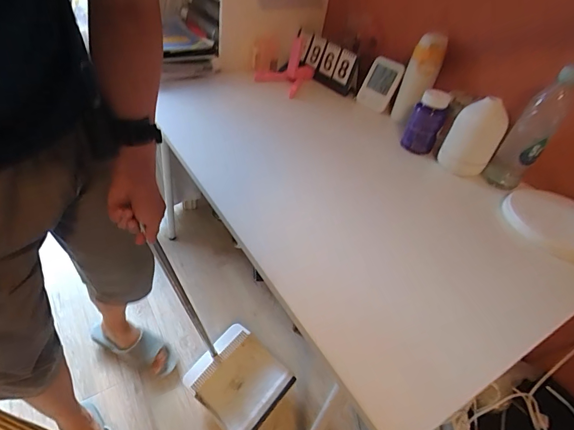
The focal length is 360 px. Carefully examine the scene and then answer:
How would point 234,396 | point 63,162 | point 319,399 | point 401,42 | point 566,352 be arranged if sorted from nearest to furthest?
point 63,162, point 566,352, point 401,42, point 234,396, point 319,399

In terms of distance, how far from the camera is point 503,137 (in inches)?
29.48

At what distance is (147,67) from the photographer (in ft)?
1.487

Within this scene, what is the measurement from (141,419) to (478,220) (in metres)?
1.005

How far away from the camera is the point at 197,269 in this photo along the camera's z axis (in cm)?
136.7

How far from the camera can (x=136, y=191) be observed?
0.535 meters

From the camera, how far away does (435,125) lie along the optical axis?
77.6 cm

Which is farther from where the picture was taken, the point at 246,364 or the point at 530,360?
the point at 246,364

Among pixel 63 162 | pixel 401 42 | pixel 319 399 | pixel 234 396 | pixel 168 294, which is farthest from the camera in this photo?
pixel 168 294

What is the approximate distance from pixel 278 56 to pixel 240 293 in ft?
2.732

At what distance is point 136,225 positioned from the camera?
1.854 feet

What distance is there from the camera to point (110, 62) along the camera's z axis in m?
0.438

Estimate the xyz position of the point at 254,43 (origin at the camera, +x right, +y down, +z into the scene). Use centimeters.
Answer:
(-9.7, -49.9, 102.9)

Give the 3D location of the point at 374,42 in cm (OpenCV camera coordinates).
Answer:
(23.4, -46.6, 98.0)

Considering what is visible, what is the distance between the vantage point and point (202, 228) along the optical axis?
4.827ft

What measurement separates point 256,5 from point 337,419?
1.211m

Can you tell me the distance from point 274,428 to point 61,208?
865 millimetres

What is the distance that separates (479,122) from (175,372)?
1.060 metres

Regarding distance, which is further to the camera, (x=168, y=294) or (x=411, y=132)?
(x=168, y=294)

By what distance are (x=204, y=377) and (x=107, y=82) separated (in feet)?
2.674

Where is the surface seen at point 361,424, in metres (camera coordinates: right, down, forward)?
(0.210, 0.603, 1.041)

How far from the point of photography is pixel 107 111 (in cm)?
46.5

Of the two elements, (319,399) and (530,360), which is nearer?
(530,360)
